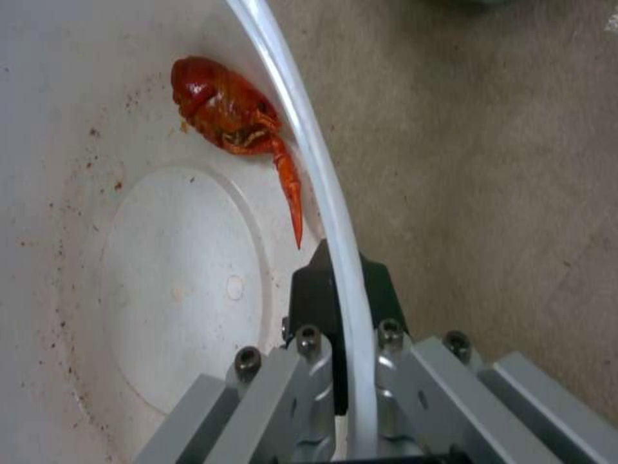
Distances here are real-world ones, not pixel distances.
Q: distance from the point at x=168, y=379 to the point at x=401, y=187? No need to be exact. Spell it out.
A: Twenty-three inches
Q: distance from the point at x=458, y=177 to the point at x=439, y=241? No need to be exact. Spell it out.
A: Four inches
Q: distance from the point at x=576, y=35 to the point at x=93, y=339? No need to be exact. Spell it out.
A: Thirty inches
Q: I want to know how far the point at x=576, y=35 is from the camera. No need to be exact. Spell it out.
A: Twenty-one inches
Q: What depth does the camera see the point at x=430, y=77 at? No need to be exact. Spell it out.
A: Twenty-five inches
